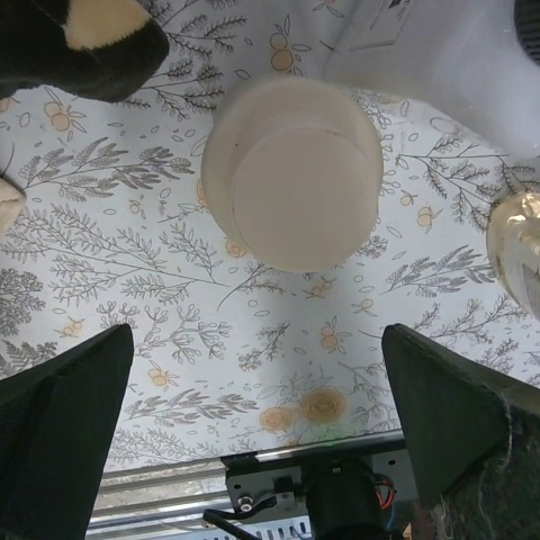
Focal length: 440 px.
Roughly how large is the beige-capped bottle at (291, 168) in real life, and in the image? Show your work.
Actual size: about 6.7 cm
Edge pixels: (279, 269), (303, 78)
Size in pixels = sqrt((303 - 279)^2 + (269 - 78)^2) = 193 px
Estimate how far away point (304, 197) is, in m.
0.132
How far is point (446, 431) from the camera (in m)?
0.100
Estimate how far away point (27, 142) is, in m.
0.270
